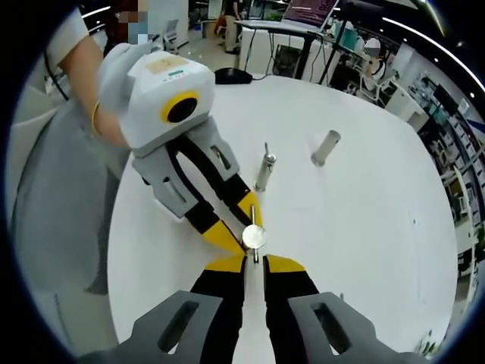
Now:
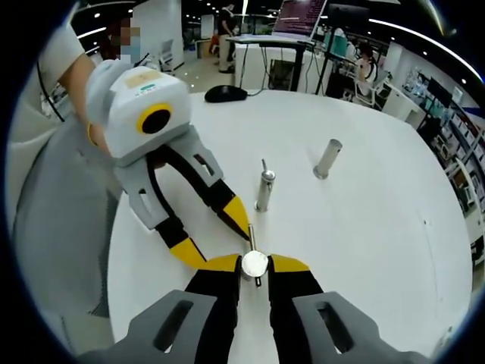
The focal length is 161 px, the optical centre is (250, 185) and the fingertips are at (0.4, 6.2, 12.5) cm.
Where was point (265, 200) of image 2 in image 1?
[264, 181]
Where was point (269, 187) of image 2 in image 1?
[269, 169]
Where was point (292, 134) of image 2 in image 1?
[294, 121]
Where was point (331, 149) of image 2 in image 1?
[330, 139]
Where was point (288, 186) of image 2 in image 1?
[287, 170]
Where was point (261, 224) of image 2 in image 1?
[259, 203]
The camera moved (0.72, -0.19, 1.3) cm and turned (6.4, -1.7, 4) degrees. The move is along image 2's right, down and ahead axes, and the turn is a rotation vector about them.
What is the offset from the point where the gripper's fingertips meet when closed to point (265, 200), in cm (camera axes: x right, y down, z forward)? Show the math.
Same point in image 1: (264, 181)
Lens distortion: small
Without the rotation = (264, 181) rotated by (-6.4, 1.7, -4) degrees = (269, 198)
Parallax in x = 269 - 265 = 4 px, too small to triangulate
Estimated depth ≈ 18.0 cm
Right of the camera = (x - centre x) * depth / focal length = (265 - 250) * 18.0 / 161 = 1.7 cm
Down from the camera = (y - centre y) * depth / focal length = (200 - 185) * 18.0 / 161 = 1.7 cm
From the fingertips = (right, down, depth) - fingertips = (1.7, 1.7, 18.0) - (0.4, 6.2, 12.5) = (1.3, -4.5, 5.5) cm
Would closing now pinch that exact spot? no
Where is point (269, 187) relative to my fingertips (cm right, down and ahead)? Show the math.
Same point in image 1: (269, 169)
Lens distortion: small
Without the rotation = (269, 169) rotated by (-6.4, 1.7, -4) degrees = (273, 186)
Parallax in x = 273 - 269 = 4 px, too small to triangulate
Estimated depth ≈ 15.8 cm
Right of the camera = (x - centre x) * depth / focal length = (269 - 250) * 15.8 / 161 = 1.9 cm
Down from the camera = (y - centre y) * depth / focal length = (187 - 185) * 15.8 / 161 = 0.2 cm
From the fingertips = (right, down, depth) - fingertips = (1.9, 0.2, 15.8) - (0.4, 6.2, 12.5) = (1.5, -6.0, 3.3) cm
Would closing now pinch that exact spot? no
